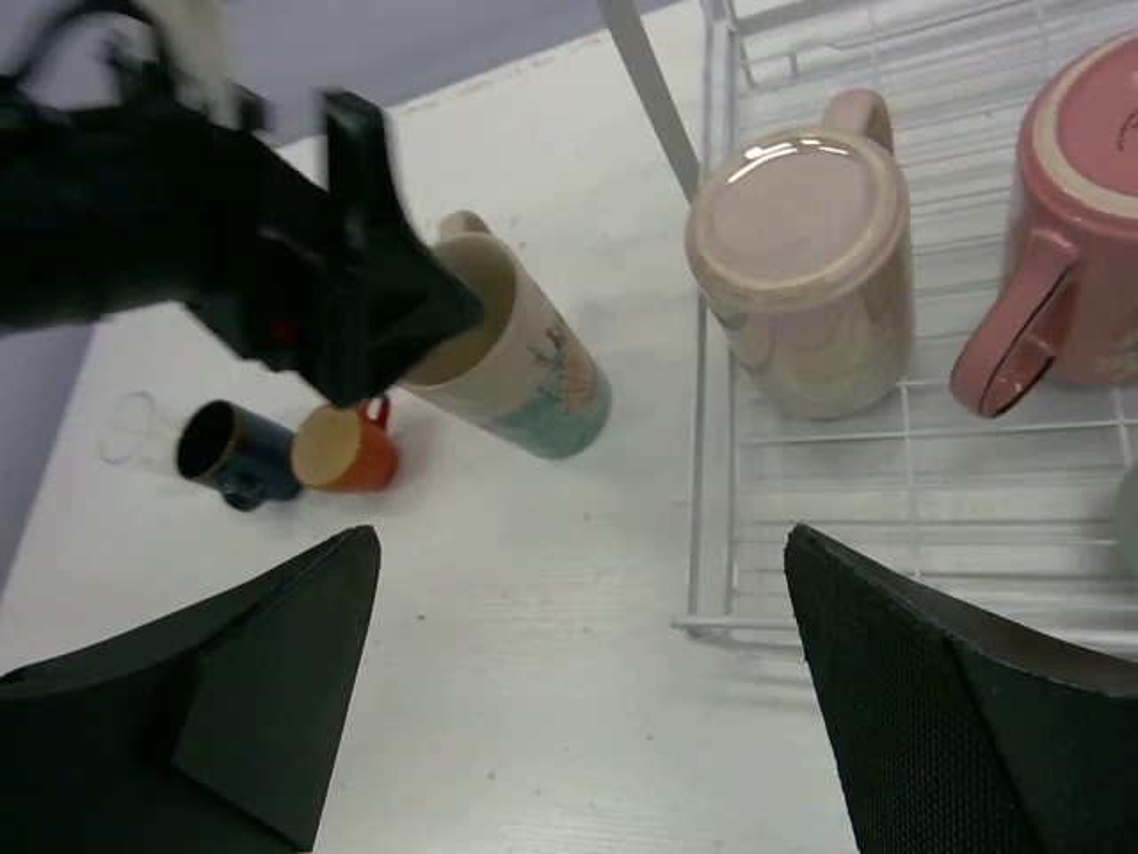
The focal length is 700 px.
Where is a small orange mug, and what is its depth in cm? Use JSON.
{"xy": [345, 452], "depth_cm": 47.6}
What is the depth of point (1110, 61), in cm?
23.0
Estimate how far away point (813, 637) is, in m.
0.13
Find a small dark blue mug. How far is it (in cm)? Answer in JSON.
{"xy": [232, 449], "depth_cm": 49.0}
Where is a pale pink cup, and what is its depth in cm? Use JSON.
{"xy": [1060, 319], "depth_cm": 26.4}
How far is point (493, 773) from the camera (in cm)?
40.9
